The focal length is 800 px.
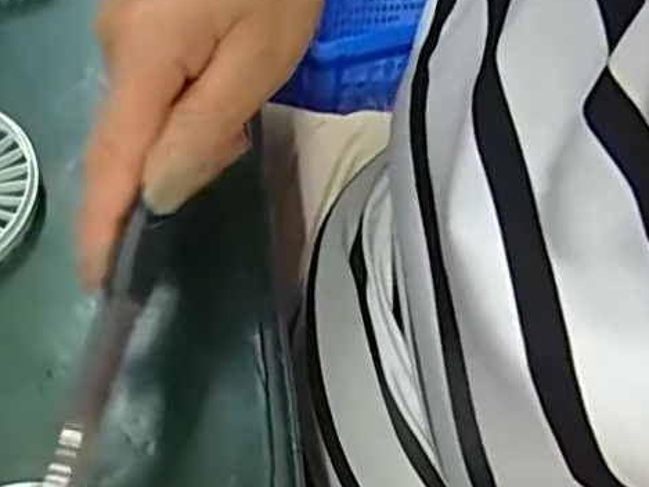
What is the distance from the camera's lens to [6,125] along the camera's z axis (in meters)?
0.330

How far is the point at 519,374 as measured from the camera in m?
0.234

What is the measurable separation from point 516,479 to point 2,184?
0.225 metres

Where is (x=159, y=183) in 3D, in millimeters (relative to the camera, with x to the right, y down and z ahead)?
(-51, -19, 245)

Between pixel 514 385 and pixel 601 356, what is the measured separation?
0.084 ft

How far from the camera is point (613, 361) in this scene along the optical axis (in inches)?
8.52

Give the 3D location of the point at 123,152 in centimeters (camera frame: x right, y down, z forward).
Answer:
(-6.2, -2.8, 24.0)

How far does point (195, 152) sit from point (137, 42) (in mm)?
38

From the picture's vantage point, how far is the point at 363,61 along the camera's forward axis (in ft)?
1.241

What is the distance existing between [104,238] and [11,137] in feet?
0.381

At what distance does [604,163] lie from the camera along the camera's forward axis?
22.8 cm

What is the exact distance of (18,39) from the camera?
38.2 centimetres

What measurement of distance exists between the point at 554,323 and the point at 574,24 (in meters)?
0.083

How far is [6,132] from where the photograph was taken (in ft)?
1.082

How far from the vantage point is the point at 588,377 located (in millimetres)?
219

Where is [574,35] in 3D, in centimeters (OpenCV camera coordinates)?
(6.6, -5.6, 24.2)

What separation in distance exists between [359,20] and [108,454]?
0.711ft

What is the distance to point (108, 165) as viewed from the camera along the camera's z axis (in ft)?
0.791
